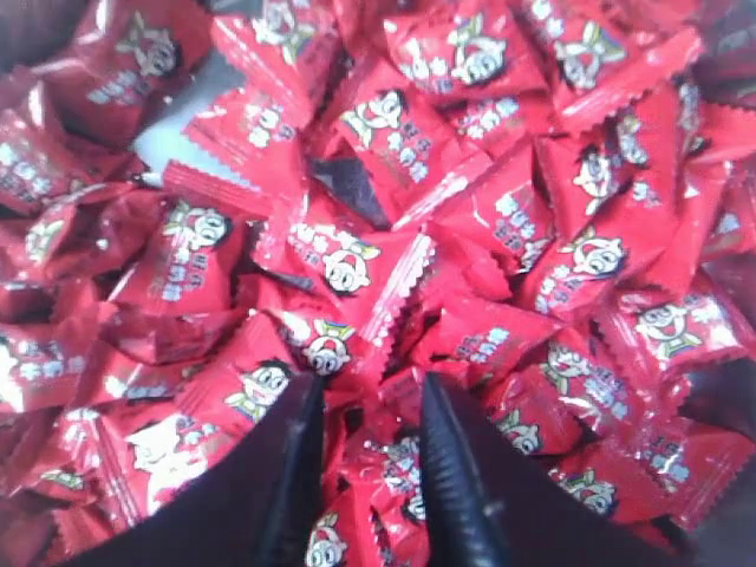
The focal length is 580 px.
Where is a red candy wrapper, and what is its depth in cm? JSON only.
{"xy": [463, 50], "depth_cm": 12.5}
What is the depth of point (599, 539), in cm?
6.5
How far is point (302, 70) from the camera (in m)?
0.132
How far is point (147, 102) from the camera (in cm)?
14.7
